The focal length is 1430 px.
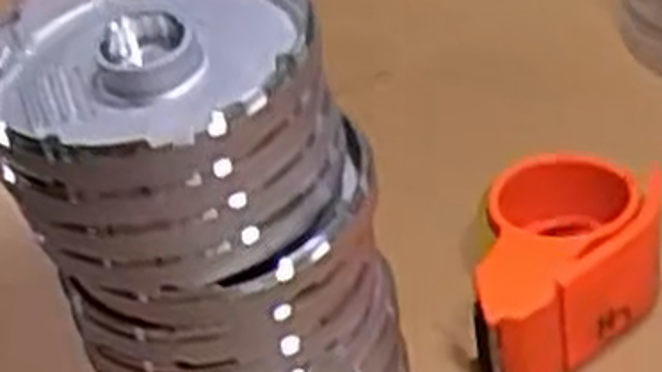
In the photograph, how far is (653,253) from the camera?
0.70 metres

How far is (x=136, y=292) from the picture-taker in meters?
0.57

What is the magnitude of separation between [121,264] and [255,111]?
8.0 cm

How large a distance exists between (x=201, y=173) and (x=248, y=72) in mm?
43

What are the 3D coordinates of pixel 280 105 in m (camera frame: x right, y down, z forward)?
(-0.020, -0.031, 0.564)

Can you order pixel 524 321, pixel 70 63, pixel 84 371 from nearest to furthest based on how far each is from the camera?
pixel 70 63 → pixel 524 321 → pixel 84 371

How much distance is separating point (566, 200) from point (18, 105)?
0.980ft

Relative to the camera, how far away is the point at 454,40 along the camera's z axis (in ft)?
3.21

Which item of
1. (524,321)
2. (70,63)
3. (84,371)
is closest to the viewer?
(70,63)

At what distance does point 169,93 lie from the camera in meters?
0.56

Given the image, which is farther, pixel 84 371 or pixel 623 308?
pixel 84 371

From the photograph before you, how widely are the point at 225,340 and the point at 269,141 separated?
8.5 centimetres

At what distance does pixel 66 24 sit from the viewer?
0.61 metres

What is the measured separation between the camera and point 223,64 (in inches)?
22.21

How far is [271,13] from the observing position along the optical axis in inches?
22.59

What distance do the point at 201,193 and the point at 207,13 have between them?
8.2 cm

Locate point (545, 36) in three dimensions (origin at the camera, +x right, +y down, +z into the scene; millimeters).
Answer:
(138, -96, 922)

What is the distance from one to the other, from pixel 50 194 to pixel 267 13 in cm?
11.4

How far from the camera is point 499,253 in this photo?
2.243 feet

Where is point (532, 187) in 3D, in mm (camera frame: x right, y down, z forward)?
(107, 1, 753)

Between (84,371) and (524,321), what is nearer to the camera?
(524,321)

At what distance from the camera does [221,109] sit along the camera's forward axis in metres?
0.55

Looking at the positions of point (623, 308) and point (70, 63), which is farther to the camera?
point (623, 308)
